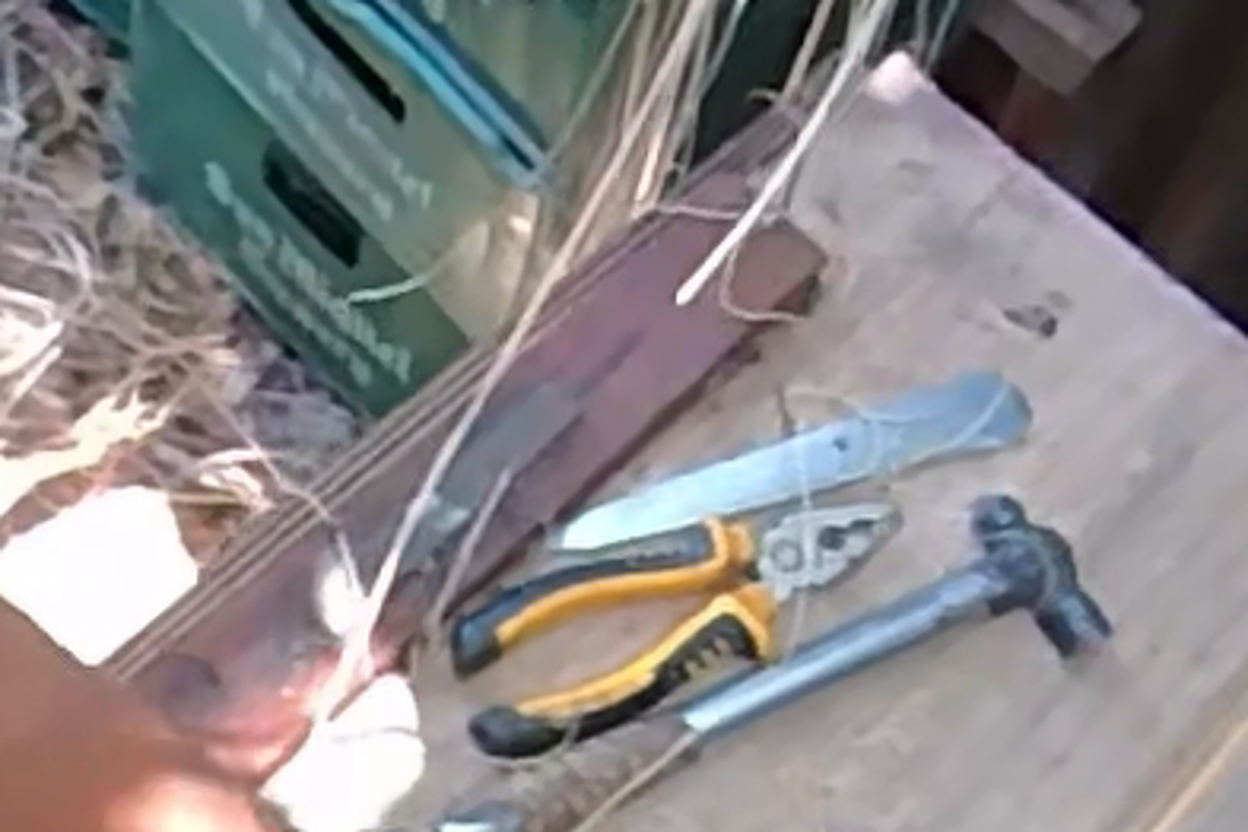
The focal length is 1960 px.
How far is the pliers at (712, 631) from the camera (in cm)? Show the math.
Opposite edges: (456, 674), (902, 519)
Actual span across the view ≈ 15.4 cm
Span in pixels = √((902 - 456)² + (674 - 519)²) = 472 px
Depth = focal length · actual span / span in pixels = 1960 · 15.4 / 472 = 63.9 cm
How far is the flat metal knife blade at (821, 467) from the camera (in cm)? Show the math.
Opposite edges: (555, 536), (1031, 414)
Actual span across the view ≈ 17.0 cm
Span in pixels = √((1031 - 555)² + (536 - 414)²) = 491 px
Depth = focal length · actual span / span in pixels = 1960 · 17.0 / 491 = 67.9 cm
